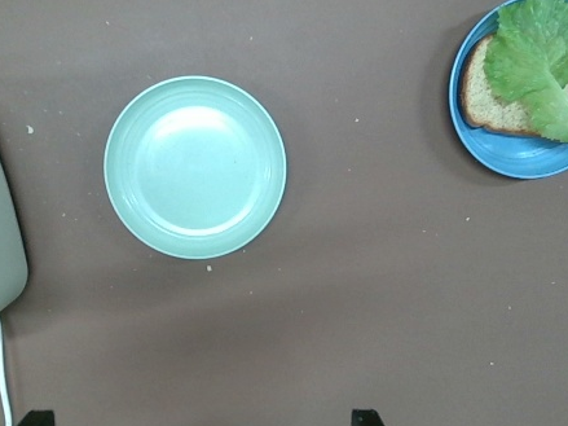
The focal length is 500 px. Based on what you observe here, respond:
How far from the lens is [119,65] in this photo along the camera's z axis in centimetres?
53.8

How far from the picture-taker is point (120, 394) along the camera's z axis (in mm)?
594

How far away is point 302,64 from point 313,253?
21.5cm

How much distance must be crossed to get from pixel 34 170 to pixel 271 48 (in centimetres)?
29.7

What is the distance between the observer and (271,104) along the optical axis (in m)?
0.566

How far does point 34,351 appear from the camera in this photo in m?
0.571

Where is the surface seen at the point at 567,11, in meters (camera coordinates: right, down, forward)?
(0.296, -0.212, 0.560)

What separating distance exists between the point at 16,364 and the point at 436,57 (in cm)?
60.9

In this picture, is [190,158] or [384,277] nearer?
[190,158]

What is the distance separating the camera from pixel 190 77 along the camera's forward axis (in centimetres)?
52.9

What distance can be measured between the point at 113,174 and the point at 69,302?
0.543ft

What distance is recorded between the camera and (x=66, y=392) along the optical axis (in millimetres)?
584

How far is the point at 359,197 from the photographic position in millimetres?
595

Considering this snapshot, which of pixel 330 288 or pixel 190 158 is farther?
pixel 330 288

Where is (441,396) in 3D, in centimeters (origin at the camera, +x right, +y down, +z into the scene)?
(20.0, 23.5, 64.8)

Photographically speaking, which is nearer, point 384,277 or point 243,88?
point 243,88

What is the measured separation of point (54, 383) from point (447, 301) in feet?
1.610

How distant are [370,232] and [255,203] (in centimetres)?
14.3

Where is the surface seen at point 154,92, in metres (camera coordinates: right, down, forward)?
(-0.138, -0.128, 0.527)

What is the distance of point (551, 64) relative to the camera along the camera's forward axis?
1.823 feet

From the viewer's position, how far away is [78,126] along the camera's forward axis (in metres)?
0.541
